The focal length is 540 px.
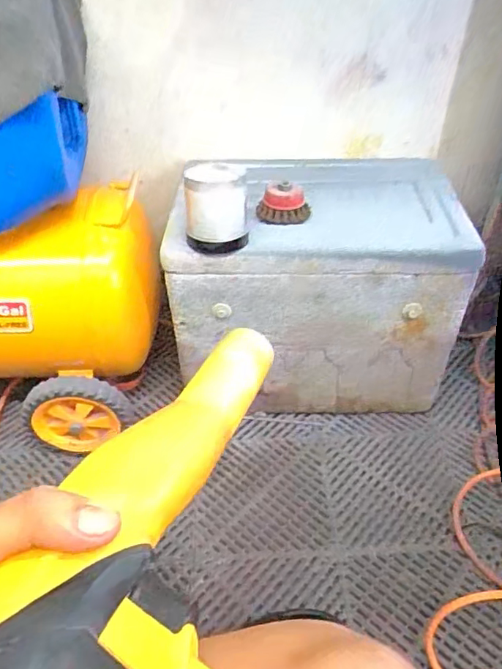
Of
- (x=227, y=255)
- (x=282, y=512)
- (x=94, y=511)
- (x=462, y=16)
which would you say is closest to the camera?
(x=94, y=511)

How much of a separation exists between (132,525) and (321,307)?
1.817 feet

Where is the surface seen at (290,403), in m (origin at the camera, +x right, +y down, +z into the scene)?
(0.066, 0.115, 0.893)

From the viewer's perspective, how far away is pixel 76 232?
772mm

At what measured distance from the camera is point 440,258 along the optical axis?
69.8cm

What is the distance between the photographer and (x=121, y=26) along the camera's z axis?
0.78 metres

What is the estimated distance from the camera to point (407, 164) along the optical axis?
90.0 cm

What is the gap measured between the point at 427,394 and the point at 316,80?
538 mm

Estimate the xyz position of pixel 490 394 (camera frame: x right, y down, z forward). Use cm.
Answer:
(41.4, 10.3, 93.1)

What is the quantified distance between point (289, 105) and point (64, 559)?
83.1 cm

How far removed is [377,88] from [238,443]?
24.36 inches

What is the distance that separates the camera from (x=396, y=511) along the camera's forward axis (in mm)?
789

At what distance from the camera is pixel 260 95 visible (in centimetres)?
86.8

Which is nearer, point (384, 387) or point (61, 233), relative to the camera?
point (61, 233)

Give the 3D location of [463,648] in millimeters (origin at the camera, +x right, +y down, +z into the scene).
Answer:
(259, 383, 656)

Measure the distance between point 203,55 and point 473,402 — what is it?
2.336 feet

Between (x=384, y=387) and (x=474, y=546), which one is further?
(x=384, y=387)

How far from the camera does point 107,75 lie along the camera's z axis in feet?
2.75

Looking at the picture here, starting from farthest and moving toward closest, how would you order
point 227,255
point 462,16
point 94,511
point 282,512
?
point 462,16, point 282,512, point 227,255, point 94,511

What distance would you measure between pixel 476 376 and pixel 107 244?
68.0 centimetres

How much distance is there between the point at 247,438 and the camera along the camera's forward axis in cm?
88.4

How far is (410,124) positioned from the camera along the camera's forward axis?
0.96 metres

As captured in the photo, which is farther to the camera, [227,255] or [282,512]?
[282,512]
